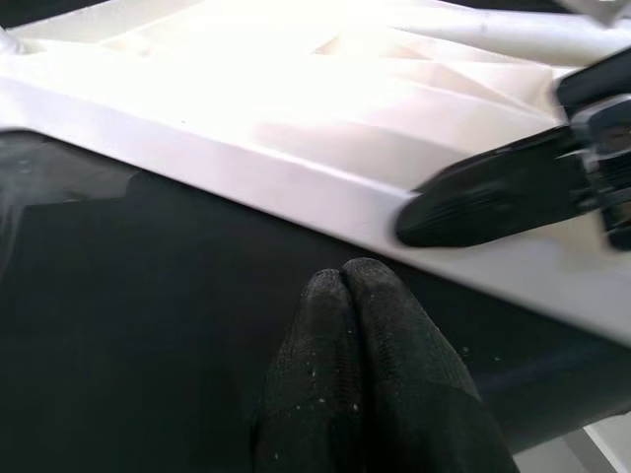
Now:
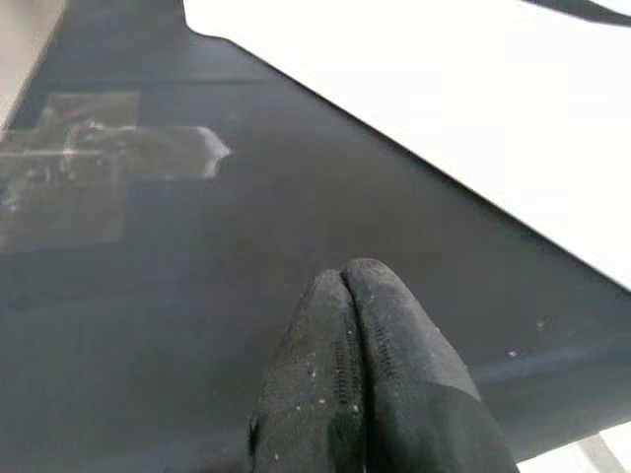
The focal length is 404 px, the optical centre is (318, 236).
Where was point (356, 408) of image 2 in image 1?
on the gripper
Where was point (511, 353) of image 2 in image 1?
hidden
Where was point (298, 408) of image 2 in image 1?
on the gripper
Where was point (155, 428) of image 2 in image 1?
out of view
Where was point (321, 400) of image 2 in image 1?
on the gripper
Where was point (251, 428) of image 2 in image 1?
on the gripper
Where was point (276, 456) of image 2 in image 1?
on the gripper
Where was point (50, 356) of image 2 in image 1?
out of view
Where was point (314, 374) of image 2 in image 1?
on the gripper
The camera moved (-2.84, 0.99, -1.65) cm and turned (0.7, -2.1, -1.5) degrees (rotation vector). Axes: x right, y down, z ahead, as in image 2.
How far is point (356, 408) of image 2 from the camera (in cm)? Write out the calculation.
In image 1: it moves with the camera, so can't triangulate
Depth by eye ≈ 5.3 cm
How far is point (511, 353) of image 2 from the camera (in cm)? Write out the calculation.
In image 1: hidden, so can't triangulate
Depth by eye ≈ 15.0 cm
